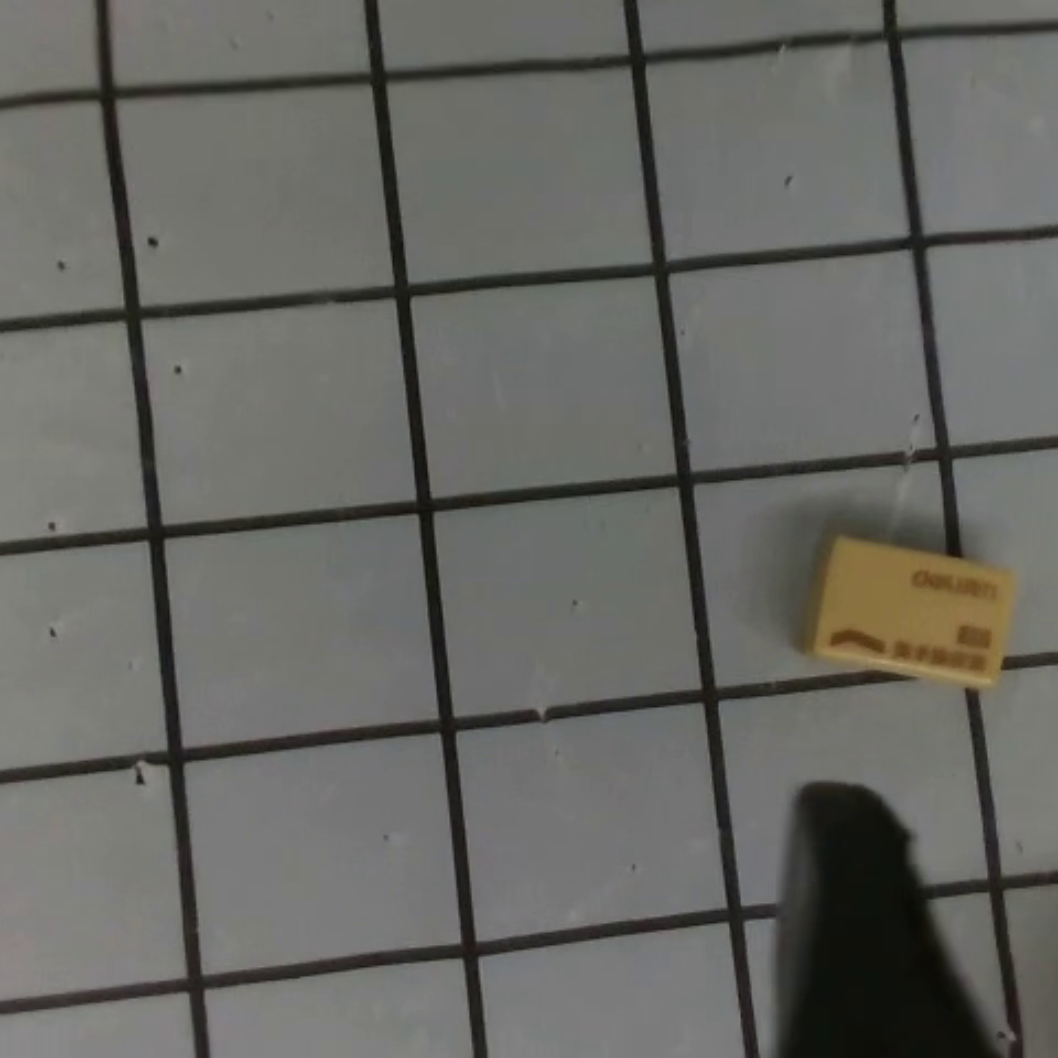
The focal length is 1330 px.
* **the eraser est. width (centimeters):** 2.2
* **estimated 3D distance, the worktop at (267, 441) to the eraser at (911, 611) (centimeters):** 11.7
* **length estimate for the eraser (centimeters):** 3.4
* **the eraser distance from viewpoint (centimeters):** 23.0
